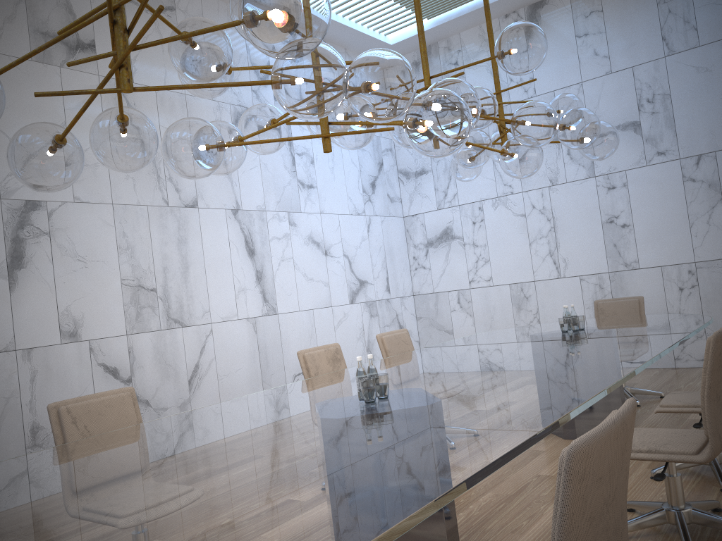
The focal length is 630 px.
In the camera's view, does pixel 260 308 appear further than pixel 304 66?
Yes

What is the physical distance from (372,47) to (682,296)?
5.49 metres

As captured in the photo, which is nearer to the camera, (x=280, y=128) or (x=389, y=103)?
(x=389, y=103)

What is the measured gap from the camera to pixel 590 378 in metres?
2.87

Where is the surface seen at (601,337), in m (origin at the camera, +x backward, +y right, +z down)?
(-4.51, 1.73, 0.48)

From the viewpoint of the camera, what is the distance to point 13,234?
5.19m

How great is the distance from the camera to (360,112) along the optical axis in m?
2.42

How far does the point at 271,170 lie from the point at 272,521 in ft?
21.4

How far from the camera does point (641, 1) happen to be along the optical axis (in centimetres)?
766

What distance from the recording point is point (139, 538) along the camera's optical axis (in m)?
1.48

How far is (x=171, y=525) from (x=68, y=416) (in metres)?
1.95

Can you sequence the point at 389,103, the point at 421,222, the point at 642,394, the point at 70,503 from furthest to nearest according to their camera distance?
1. the point at 421,222
2. the point at 642,394
3. the point at 389,103
4. the point at 70,503

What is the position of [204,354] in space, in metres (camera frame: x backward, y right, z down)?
(-6.55, -1.64, 0.88)

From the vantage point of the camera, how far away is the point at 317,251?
8179mm

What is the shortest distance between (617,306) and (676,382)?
45.3 inches

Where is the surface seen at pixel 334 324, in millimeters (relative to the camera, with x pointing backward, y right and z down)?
(-8267, -350, 713)

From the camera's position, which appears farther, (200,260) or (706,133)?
(706,133)

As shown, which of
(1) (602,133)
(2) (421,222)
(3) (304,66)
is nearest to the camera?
(3) (304,66)

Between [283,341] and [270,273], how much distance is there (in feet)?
2.74

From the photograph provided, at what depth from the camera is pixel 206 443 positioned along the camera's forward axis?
8.16 ft

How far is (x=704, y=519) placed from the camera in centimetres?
298

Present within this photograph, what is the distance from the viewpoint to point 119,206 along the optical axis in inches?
236

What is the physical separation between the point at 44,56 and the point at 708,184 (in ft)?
23.5
